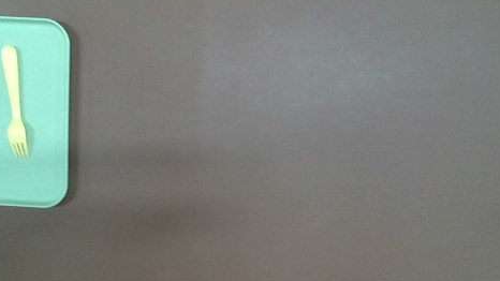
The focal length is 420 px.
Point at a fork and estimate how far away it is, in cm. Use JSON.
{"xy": [9, 54], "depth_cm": 57.5}
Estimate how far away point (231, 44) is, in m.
0.574
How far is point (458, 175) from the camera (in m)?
0.587
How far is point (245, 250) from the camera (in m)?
0.605
